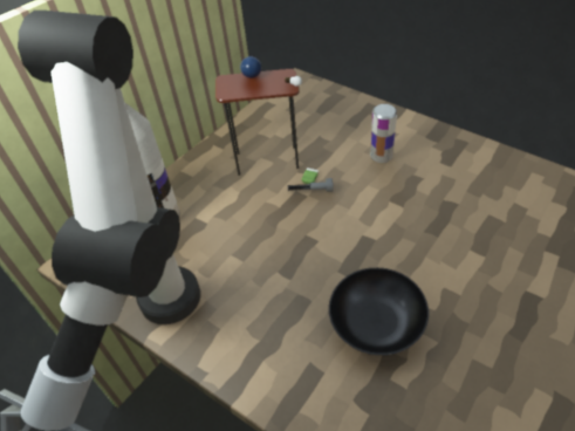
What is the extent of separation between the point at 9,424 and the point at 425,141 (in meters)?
0.967

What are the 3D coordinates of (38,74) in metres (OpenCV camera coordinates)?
(-0.280, -0.161, 0.606)

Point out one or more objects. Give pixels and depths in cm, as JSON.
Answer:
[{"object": "bowl", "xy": [378, 310], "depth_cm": 90.2}, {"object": "bolt", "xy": [314, 185], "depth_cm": 110.1}, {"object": "can", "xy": [383, 132], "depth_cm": 109.3}]

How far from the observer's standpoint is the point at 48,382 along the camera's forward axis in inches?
23.19

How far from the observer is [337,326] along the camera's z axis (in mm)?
865

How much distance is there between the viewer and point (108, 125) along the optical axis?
1.919 feet

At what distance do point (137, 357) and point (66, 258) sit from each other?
4.281 ft

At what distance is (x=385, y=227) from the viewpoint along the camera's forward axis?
1034 millimetres

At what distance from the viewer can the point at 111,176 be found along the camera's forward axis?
575mm

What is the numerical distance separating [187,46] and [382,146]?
60.0 centimetres

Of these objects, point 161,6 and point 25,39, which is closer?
point 25,39

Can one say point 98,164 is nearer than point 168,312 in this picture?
Yes

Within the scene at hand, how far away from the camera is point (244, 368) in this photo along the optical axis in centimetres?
85.9

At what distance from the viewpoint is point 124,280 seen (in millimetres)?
549

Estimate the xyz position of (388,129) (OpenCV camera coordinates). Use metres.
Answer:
(0.221, -0.188, 1.086)

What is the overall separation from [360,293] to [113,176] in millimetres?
506

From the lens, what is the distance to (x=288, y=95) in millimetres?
1014
